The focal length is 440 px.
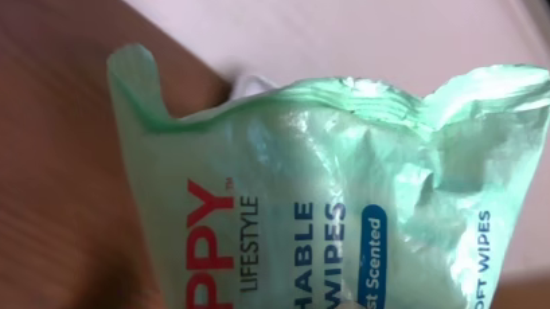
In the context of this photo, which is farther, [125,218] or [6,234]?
[125,218]

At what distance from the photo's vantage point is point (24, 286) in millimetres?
399

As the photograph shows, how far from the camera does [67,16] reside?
1.677ft

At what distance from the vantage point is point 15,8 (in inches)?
18.84

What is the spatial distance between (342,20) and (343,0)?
0.086ft

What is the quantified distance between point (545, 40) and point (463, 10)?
11.1cm

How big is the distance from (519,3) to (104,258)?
50.7cm

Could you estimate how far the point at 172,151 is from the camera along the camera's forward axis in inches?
2.93

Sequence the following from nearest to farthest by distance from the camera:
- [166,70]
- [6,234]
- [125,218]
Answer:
[6,234] < [125,218] < [166,70]

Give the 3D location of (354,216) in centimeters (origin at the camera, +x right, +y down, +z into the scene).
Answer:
(1.3, 1.0, 7.1)

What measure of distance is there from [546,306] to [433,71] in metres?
0.69

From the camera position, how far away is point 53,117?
0.47 metres

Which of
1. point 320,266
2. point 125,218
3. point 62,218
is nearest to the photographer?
point 320,266

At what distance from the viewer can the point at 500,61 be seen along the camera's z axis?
502mm

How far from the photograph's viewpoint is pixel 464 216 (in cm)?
7.0

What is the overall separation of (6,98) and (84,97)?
69mm

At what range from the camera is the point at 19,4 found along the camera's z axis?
48.3cm

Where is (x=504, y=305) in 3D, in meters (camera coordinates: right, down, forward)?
(0.545, 0.359, 0.950)

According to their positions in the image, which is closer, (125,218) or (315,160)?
(315,160)

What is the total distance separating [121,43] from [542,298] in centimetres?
96.3

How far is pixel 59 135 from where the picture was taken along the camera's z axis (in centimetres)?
46.3

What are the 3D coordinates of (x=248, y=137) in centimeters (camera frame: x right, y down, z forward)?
(-0.4, -0.3, 7.3)

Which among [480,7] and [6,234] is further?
[480,7]
